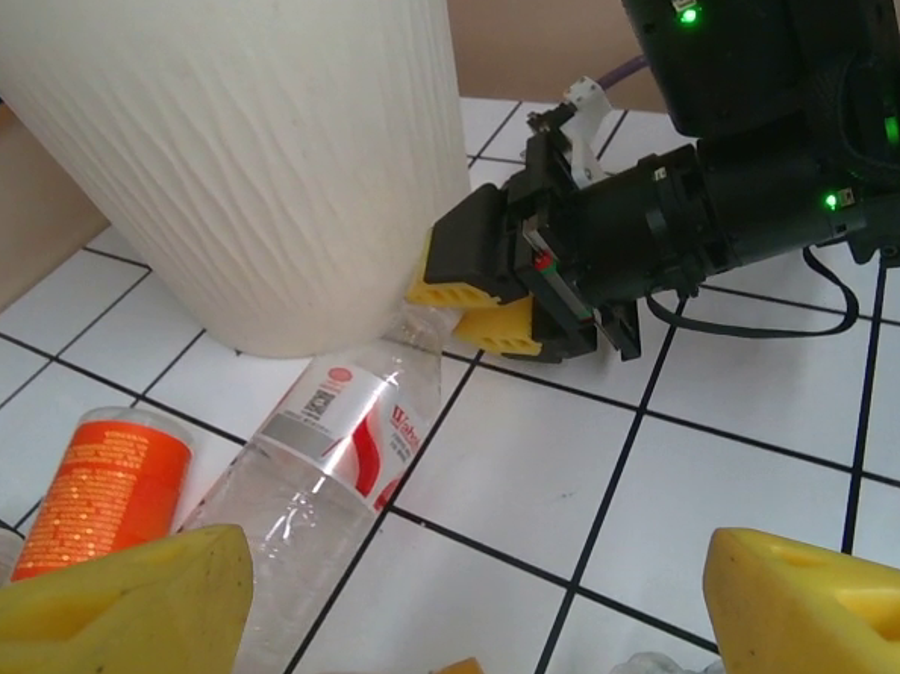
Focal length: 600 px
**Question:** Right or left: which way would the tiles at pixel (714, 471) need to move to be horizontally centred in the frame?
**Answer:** left

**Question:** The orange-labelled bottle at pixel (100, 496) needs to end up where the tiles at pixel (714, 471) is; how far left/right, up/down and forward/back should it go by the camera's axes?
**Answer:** 287mm right, 9mm up, 13mm forward

